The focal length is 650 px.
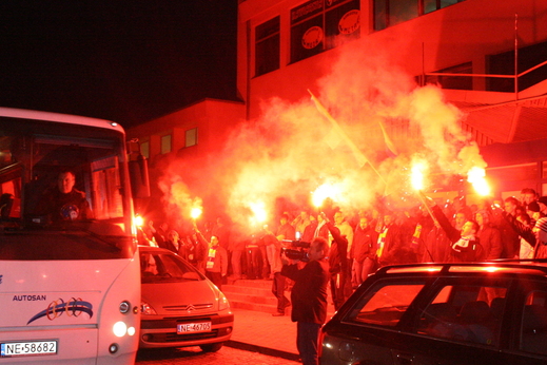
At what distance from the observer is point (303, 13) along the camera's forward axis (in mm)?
22974

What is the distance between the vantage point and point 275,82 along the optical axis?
2371 centimetres

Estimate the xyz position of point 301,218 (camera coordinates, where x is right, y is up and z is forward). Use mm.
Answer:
(710, -907, 16115)

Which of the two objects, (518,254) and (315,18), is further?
(315,18)

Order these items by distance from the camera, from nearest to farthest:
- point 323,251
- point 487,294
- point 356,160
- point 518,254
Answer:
point 487,294, point 323,251, point 518,254, point 356,160

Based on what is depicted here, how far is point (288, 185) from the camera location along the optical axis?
21.0m

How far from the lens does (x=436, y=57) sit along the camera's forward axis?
57.2 feet

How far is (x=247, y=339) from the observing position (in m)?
11.3

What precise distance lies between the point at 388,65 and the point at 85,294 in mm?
13609

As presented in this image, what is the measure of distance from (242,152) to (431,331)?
19.2m

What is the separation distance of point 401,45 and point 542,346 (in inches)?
604

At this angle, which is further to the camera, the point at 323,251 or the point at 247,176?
the point at 247,176

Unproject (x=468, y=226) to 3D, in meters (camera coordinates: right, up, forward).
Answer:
(3.25, -0.73, 10.78)

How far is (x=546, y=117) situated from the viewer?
13.1 meters

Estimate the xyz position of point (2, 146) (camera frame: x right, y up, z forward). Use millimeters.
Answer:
(-3003, 403, 7143)

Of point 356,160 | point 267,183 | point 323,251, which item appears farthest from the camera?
point 267,183

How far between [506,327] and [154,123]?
29.6 meters

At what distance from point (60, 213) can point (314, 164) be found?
13.0 metres

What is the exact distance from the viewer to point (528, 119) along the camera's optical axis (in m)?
13.4

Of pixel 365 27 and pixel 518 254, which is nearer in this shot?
pixel 518 254

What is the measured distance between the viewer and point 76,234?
7.00m

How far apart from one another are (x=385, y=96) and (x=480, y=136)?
9.23 ft

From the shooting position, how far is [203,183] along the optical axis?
26.6 metres
